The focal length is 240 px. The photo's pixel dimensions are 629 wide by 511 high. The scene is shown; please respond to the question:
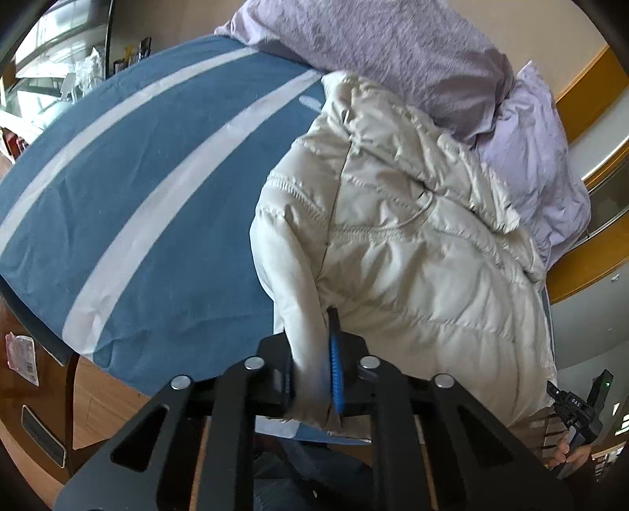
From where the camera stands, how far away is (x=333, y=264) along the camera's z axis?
165 mm

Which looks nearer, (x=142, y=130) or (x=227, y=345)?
(x=227, y=345)

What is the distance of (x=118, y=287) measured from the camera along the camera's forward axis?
127mm

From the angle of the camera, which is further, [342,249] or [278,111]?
[278,111]

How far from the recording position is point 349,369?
0.256ft

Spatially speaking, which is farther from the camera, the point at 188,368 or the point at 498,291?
the point at 498,291

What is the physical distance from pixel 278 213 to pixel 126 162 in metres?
0.160

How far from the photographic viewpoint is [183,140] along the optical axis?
196 mm

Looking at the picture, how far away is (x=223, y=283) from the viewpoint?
0.159m

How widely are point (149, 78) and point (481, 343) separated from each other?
1.665 feet

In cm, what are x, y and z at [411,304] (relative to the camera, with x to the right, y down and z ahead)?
(7.9, 4.0, 18.2)

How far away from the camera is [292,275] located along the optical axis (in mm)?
124

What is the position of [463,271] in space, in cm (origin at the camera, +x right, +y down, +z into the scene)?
(14.3, 1.5, 20.1)

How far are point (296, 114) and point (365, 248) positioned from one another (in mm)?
216

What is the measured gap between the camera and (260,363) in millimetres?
78

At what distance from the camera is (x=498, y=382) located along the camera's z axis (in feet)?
0.521

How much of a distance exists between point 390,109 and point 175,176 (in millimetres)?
260

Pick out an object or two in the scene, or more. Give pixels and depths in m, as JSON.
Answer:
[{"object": "cream quilted puffer jacket", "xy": [413, 236], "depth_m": 0.206}]
